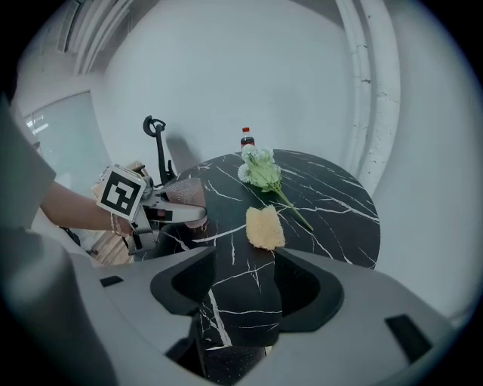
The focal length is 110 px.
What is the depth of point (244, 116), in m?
0.760
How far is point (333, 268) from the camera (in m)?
0.056
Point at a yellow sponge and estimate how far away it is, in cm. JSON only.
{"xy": [264, 228], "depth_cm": 19.9}
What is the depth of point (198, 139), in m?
0.976
